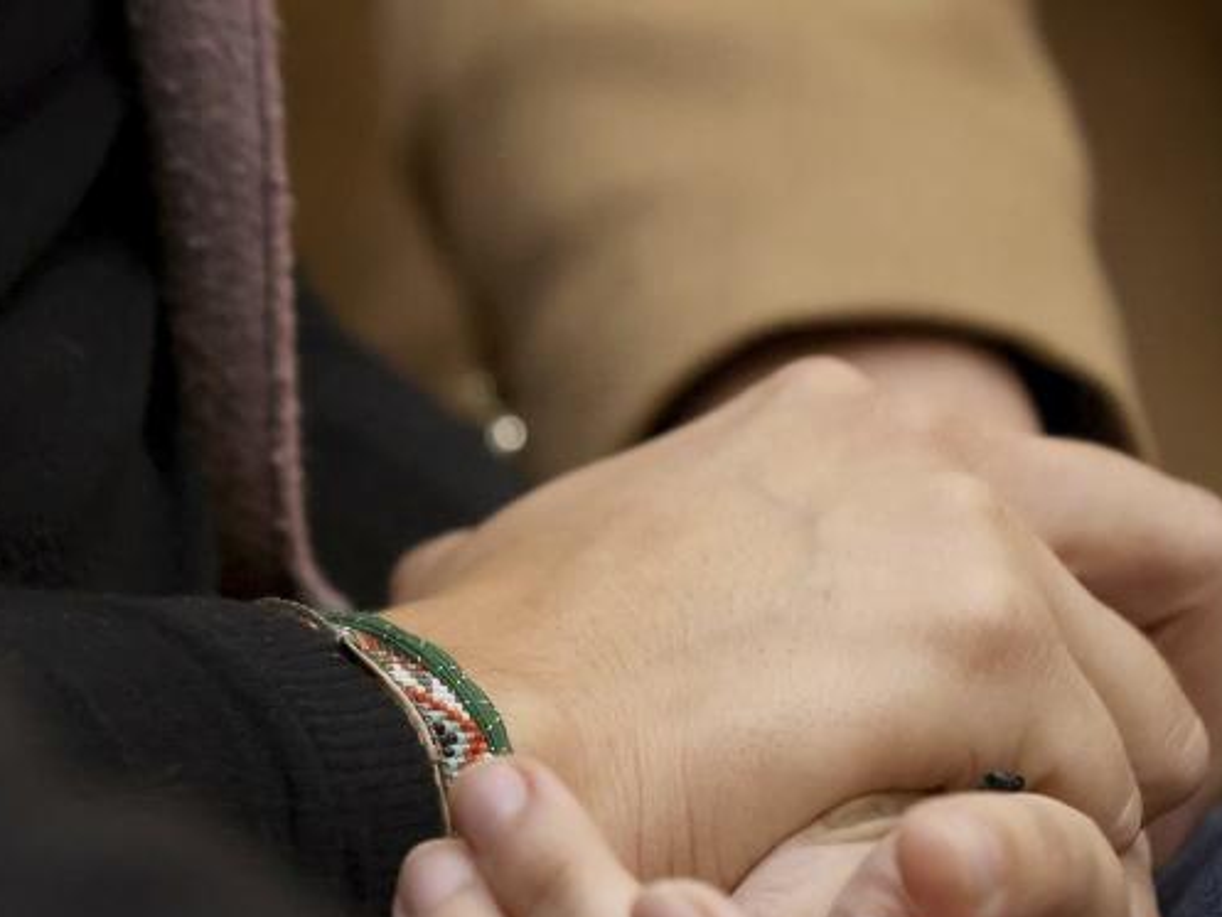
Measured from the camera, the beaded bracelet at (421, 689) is twenty-three inches away.
